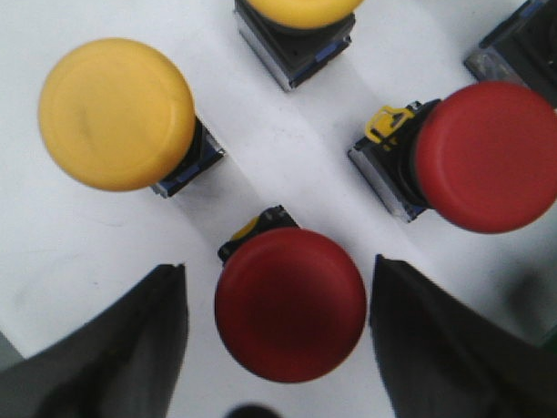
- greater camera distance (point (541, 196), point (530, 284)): point (530, 284)
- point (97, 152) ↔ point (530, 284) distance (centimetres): 18
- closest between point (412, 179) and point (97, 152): point (97, 152)
